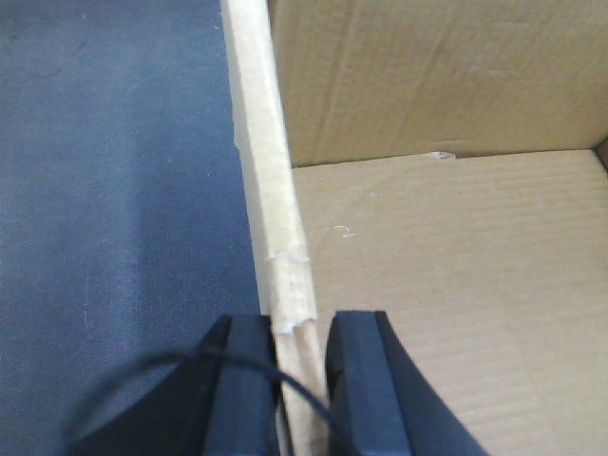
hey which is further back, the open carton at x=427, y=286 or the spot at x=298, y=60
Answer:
the open carton at x=427, y=286
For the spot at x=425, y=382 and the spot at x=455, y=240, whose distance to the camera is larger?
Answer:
the spot at x=455, y=240
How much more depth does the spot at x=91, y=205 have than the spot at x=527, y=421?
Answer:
23.4 centimeters
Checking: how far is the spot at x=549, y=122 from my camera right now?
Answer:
34.4 centimeters
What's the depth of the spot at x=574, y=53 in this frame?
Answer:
28.4 centimeters
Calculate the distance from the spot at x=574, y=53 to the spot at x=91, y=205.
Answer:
45.1 centimeters
